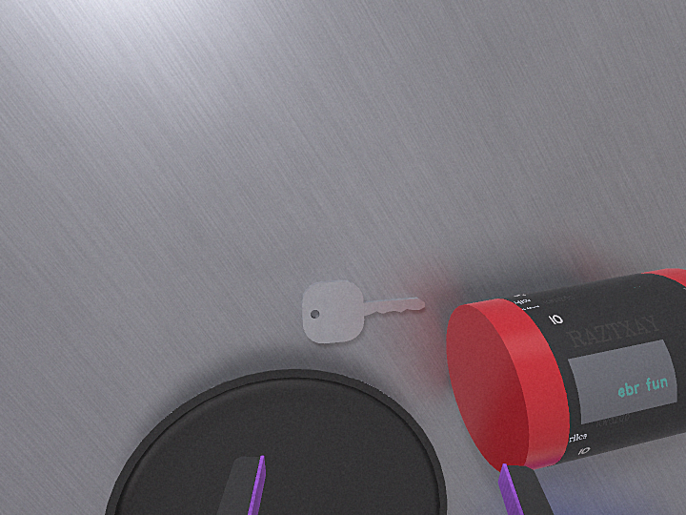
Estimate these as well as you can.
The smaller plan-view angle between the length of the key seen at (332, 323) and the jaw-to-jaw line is 4 degrees.
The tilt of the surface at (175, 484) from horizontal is 0 degrees.
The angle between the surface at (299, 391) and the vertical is 70 degrees.
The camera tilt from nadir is 13 degrees.
